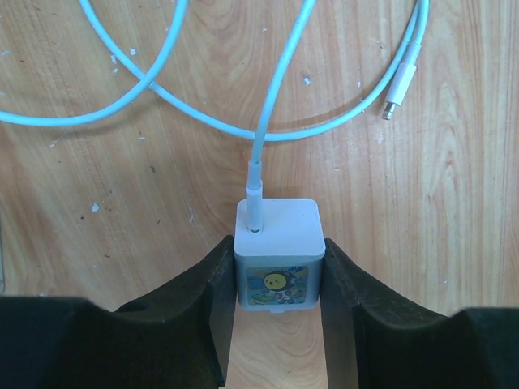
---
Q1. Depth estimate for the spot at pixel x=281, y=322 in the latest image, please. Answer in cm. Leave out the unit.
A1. 18

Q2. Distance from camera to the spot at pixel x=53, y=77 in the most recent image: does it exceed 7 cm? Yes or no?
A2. Yes.

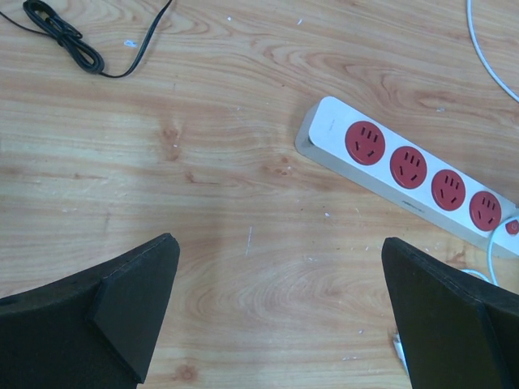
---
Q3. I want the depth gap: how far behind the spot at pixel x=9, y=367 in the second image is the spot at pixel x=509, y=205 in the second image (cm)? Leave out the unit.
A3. 25

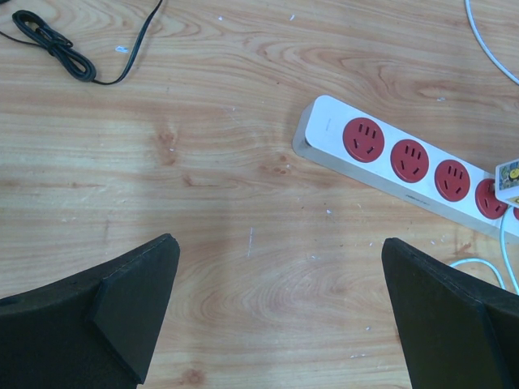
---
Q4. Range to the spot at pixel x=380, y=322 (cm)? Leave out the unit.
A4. 29

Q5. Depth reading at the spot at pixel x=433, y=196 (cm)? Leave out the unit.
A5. 28

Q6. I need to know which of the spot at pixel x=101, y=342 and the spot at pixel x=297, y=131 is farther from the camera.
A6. spot at pixel x=297, y=131

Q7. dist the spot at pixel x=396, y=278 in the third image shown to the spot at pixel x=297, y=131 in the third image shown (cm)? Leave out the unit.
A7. 18

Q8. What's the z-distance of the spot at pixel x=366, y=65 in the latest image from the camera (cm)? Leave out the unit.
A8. 32

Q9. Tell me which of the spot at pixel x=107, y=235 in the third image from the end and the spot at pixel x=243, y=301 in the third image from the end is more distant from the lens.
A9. spot at pixel x=107, y=235 in the third image from the end

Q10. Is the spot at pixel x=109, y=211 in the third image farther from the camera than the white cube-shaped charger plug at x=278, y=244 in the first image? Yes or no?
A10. Yes.

